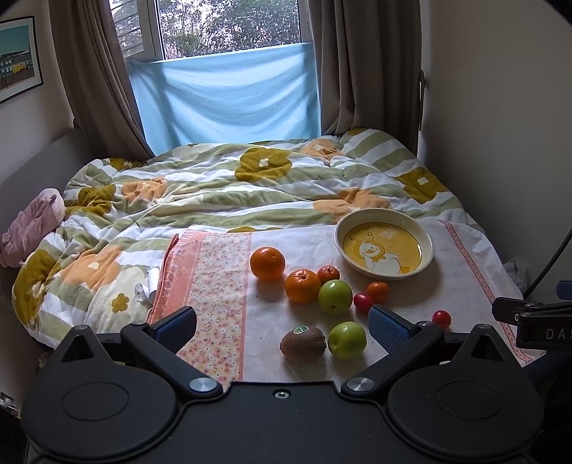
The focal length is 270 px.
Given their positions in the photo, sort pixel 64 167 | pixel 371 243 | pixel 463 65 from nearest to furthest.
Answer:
1. pixel 371 243
2. pixel 463 65
3. pixel 64 167

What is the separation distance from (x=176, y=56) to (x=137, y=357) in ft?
5.904

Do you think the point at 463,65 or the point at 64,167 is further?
the point at 64,167

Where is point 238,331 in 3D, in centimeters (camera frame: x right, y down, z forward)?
(-6.8, 13.3, 40.3)

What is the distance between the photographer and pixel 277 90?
1440 millimetres

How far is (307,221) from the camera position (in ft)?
2.877

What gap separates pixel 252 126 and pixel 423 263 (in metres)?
1.458

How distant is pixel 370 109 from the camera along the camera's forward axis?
1249 mm

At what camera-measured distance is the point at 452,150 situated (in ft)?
3.614

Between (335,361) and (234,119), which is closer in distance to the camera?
(335,361)

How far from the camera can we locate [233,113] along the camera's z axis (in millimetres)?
1512

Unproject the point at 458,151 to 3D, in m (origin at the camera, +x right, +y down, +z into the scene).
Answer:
(0.880, -0.476, 1.048)

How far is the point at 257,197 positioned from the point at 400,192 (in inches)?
21.73

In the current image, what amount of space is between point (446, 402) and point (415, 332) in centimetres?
4.9

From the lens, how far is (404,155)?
112.1 centimetres

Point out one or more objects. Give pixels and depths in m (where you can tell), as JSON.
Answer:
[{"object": "pink plush toy", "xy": [32, 221]}, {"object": "empty yellow bowl", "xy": [427, 237], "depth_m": 0.480}, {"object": "flowered quilt", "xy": [222, 186], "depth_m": 1.104}, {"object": "blue sheet", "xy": [225, 100], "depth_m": 1.454}]

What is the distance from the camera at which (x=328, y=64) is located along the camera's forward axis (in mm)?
1132

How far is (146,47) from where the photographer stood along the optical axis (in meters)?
1.150
